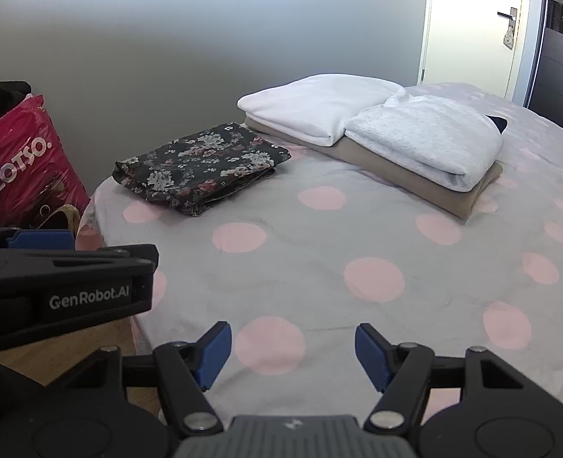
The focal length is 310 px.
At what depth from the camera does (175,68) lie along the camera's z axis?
1298 mm

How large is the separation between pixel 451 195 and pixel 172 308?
0.426 metres

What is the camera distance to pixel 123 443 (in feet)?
0.142

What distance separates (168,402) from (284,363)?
24.7cm

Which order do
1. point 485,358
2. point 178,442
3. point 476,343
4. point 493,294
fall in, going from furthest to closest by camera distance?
point 493,294 → point 476,343 → point 485,358 → point 178,442

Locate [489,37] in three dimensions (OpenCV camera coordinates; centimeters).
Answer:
(152.7, -148.0, 167.0)

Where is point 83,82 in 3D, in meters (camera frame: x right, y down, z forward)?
(-0.853, -0.645, 1.058)

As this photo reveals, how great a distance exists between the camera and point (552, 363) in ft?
0.792

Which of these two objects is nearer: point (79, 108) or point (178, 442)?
point (178, 442)

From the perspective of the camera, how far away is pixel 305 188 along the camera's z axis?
513 millimetres

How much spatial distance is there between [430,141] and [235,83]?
1.347m

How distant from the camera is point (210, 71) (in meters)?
1.418

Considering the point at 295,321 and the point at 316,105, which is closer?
the point at 295,321

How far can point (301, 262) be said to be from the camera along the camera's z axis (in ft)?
1.276

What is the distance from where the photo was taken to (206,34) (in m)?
1.282

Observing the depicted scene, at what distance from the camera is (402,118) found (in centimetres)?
48.9

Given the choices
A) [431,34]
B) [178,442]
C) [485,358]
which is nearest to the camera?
[178,442]

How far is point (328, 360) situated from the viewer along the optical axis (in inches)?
11.29

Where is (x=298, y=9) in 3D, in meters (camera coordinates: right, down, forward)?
(0.082, -1.228, 1.458)

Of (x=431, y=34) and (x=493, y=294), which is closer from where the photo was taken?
(x=493, y=294)

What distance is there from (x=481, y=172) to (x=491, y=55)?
221.2 centimetres

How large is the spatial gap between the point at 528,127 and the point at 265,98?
971 millimetres

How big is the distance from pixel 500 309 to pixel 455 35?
8.330 feet
